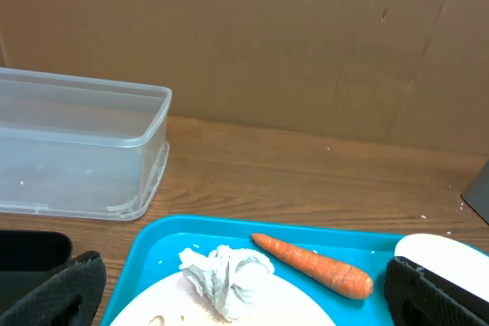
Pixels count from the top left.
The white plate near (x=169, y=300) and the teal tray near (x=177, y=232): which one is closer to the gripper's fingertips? white plate
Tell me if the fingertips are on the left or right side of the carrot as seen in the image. left
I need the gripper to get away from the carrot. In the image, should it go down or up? up
